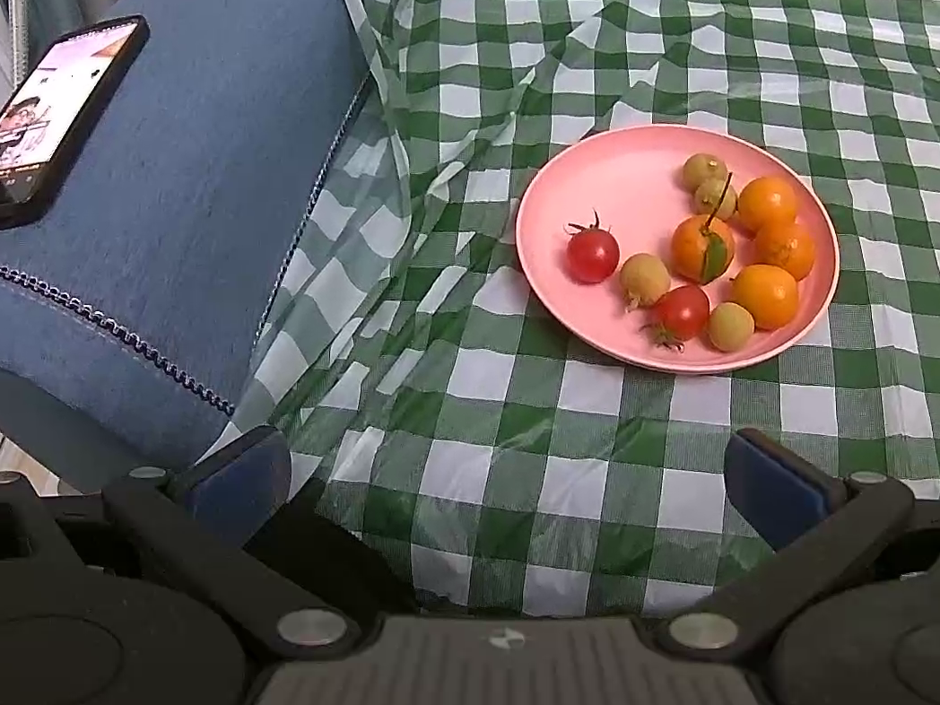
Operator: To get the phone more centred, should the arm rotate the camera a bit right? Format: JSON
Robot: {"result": "no"}
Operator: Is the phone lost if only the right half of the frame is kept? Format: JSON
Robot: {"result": "yes"}
